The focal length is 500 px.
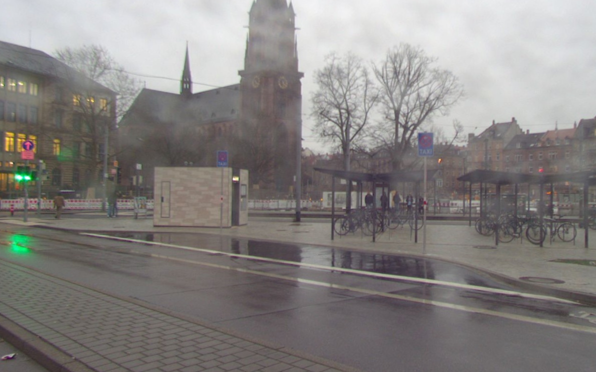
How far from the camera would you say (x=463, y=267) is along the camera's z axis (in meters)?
10.8

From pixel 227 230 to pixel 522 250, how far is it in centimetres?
1337

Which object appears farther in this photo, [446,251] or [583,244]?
[583,244]

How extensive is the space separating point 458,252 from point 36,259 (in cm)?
1086

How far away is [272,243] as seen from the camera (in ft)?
54.3

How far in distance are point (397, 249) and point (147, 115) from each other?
6004 cm

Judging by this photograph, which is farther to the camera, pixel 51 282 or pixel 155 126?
pixel 155 126

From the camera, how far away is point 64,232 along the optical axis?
23.3 m

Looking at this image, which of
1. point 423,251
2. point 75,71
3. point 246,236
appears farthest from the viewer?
point 75,71

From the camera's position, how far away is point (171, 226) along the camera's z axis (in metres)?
24.4

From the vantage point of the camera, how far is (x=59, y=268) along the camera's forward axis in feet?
35.2

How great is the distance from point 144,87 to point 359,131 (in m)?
29.9

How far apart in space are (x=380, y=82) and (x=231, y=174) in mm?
46181

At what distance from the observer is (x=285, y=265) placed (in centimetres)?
1184

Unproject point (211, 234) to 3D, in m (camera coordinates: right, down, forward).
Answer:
(-3.94, 2.20, 23.95)

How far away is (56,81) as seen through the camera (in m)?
70.0

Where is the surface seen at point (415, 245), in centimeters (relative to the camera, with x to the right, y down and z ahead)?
(403, 199, 1674)

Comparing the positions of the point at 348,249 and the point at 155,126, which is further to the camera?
the point at 155,126

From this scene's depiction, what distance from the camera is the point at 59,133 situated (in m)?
73.9

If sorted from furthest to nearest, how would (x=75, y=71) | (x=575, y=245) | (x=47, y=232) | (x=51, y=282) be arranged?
(x=75, y=71), (x=47, y=232), (x=575, y=245), (x=51, y=282)

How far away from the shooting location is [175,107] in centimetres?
7620

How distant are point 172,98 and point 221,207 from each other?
6278cm

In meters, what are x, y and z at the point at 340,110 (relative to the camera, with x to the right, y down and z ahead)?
(5.52, -9.33, 63.12)
